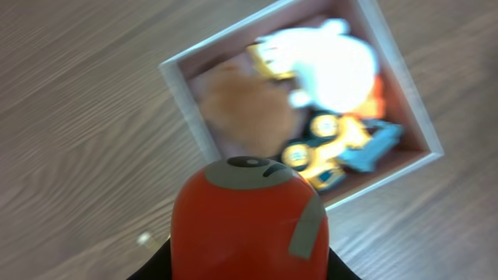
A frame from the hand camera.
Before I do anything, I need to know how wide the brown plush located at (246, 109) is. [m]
0.066 m

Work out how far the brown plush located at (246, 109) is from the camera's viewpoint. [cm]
24.1 cm

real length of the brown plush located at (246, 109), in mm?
97 mm

